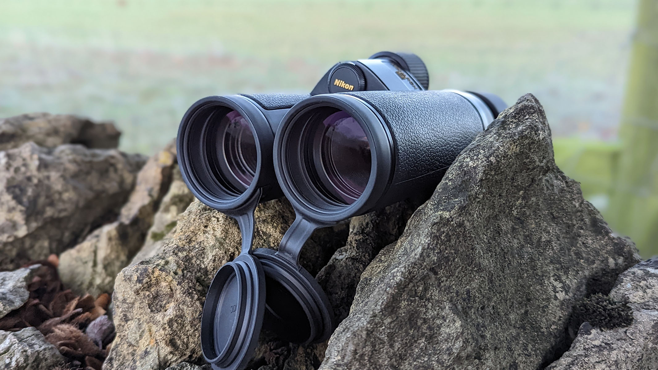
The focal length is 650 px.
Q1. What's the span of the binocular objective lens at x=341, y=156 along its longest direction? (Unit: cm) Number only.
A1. 3.9

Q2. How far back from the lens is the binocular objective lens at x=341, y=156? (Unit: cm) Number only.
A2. 27.2

